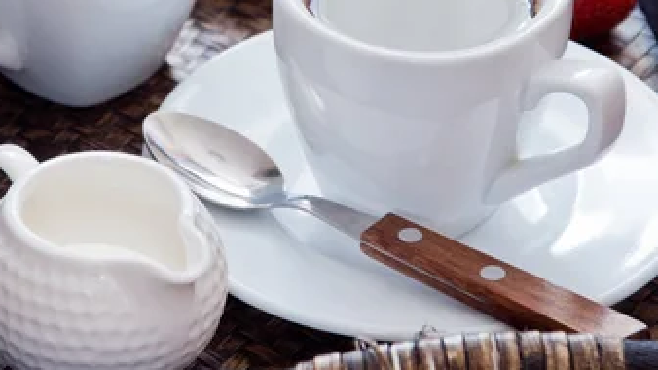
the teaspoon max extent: 0.121 m
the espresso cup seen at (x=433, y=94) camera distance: 0.558 m
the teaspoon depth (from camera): 0.569 m
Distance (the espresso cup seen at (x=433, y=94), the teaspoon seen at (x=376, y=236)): 0.036 m
